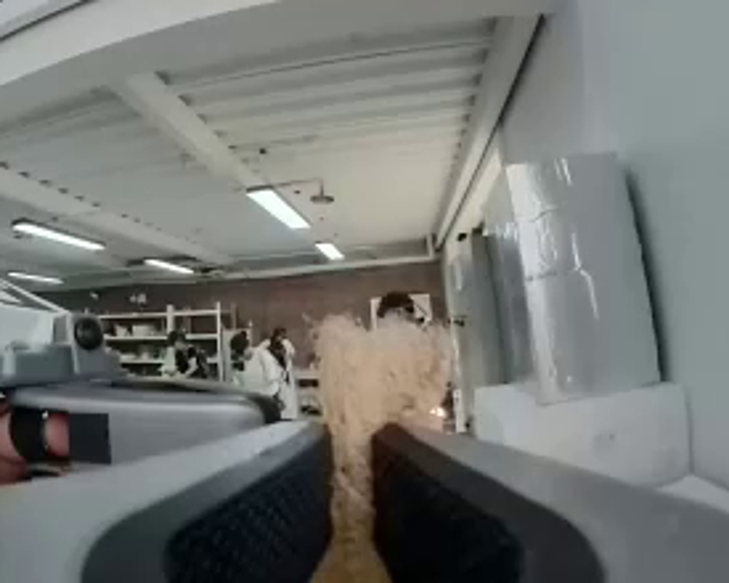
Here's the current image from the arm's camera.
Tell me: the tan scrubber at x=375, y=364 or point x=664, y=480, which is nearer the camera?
the tan scrubber at x=375, y=364
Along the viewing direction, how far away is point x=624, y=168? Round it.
110 cm
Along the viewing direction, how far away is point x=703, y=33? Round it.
61 cm
